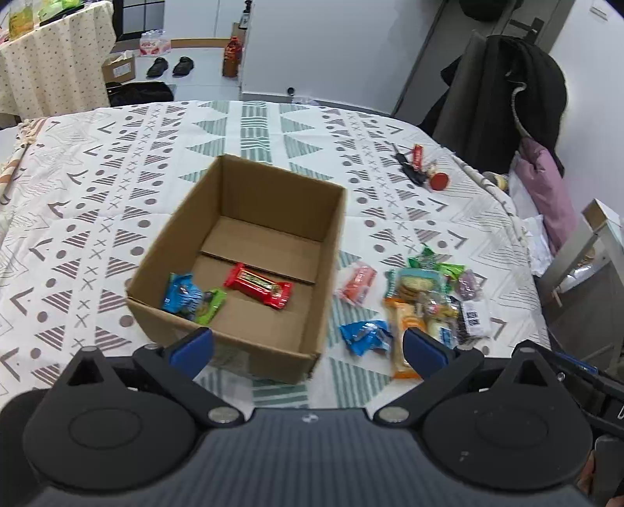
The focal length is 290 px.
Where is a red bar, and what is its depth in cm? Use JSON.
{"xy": [257, 285], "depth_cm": 31.1}
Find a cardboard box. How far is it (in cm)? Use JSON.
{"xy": [250, 249], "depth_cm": 35.3}
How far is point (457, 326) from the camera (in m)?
0.338
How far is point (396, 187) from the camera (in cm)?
51.1
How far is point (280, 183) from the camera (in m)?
0.326
